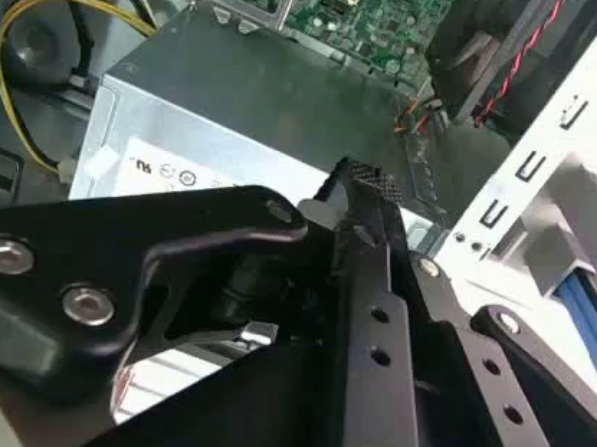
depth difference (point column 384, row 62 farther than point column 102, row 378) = 10 in
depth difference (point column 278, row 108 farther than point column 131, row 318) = 7 in
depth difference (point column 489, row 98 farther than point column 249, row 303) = 3 in
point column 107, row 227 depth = 4 in
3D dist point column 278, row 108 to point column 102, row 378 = 8 in
